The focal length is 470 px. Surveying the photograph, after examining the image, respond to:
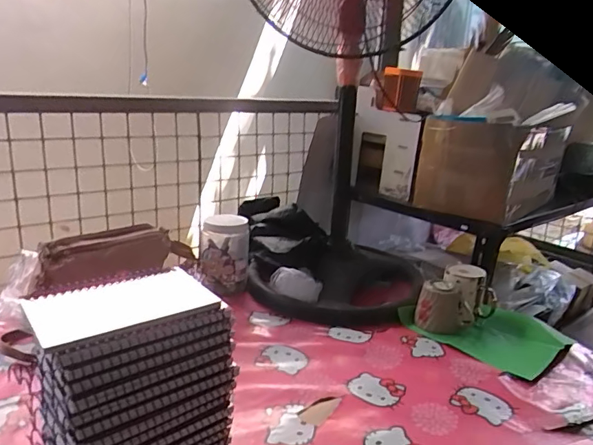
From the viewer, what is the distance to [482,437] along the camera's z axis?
0.62 meters

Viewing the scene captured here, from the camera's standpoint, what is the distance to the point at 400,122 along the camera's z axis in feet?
3.88

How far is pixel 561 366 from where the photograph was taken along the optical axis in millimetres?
792

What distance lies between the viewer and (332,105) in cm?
135.6

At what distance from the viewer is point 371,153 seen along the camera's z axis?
1.29m

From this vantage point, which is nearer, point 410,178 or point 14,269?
point 14,269

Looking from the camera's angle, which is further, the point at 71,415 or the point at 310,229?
the point at 310,229

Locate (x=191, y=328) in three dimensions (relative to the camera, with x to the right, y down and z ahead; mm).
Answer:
(-82, 83, 366)

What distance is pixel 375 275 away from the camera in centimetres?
109.3

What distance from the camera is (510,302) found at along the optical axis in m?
1.11

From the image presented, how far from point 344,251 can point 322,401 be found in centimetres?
43.2

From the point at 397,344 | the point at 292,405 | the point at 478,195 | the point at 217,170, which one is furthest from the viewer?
the point at 217,170

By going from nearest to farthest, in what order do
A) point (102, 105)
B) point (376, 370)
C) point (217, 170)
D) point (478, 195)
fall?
1. point (376, 370)
2. point (102, 105)
3. point (478, 195)
4. point (217, 170)

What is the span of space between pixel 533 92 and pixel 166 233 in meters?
0.85

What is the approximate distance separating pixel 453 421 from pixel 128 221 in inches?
28.92

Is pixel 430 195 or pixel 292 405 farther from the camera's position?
pixel 430 195

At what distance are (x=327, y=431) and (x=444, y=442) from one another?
0.15 m

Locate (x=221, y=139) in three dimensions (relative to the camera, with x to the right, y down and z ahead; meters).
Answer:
(-0.179, -0.199, 1.129)

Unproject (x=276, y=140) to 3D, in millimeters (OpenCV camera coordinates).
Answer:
(-54, -215, 1244)

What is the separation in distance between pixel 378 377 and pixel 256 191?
2.211 ft

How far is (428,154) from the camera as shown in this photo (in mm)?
1108

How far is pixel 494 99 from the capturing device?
1.04 metres

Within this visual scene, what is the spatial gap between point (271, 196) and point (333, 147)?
222 mm
